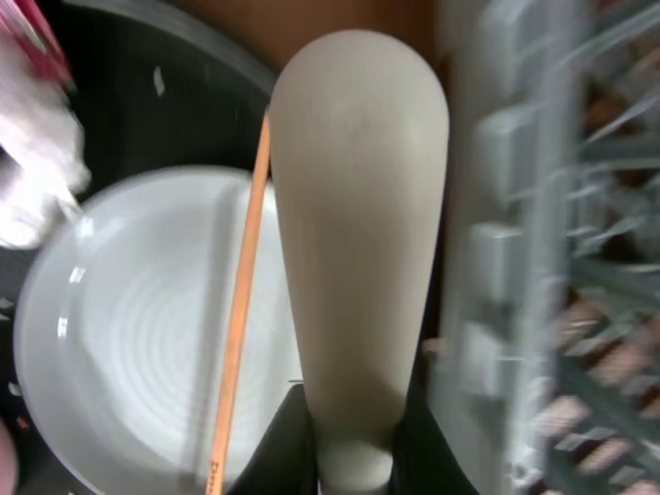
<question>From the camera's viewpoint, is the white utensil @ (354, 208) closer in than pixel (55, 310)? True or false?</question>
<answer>true</answer>
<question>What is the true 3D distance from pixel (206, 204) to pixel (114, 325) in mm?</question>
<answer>84 millimeters</answer>
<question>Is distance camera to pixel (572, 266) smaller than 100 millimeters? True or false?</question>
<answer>false</answer>
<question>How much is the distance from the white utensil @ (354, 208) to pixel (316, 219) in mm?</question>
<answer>6 millimeters</answer>
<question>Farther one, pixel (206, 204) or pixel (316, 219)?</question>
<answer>pixel (206, 204)</answer>
